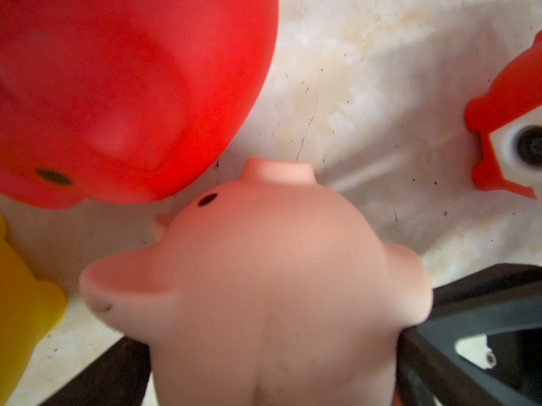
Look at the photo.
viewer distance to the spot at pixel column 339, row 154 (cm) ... 17.5
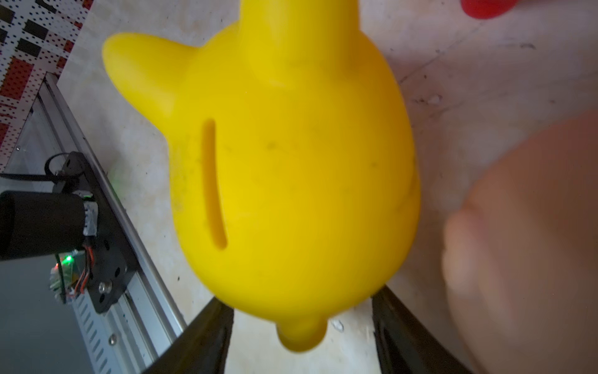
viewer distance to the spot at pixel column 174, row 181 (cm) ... 6.4
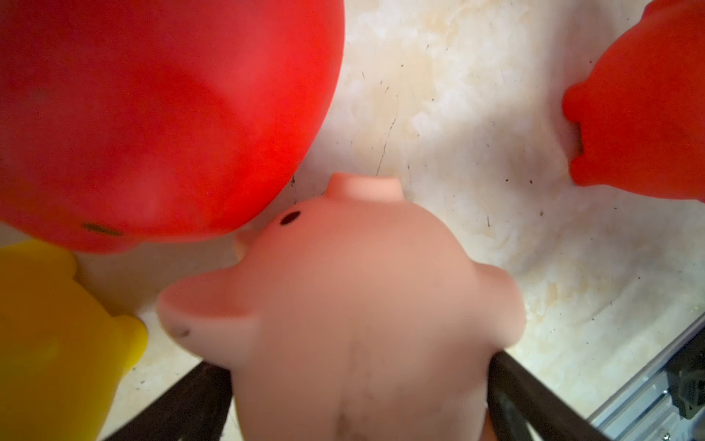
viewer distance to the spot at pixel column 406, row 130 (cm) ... 16.3
